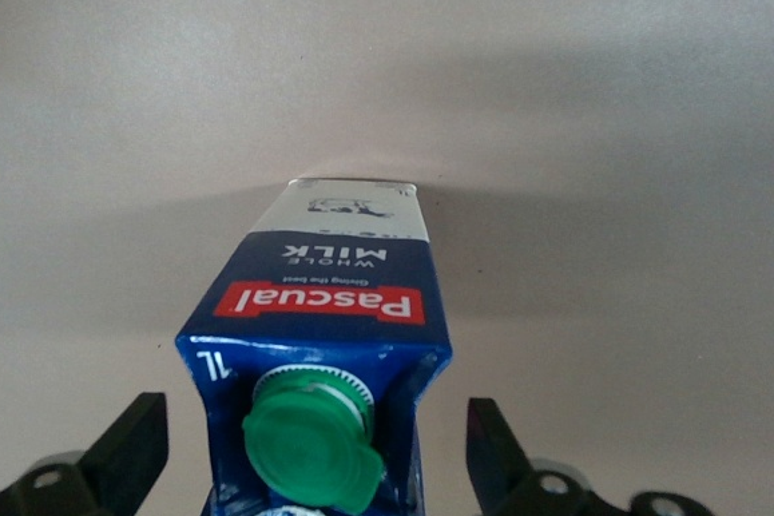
Could you tell me the width of the green cap (cm)? Digits only.

3.1

Can you tell how far the green cap is from the camera (cm)? Digits only.

11.9

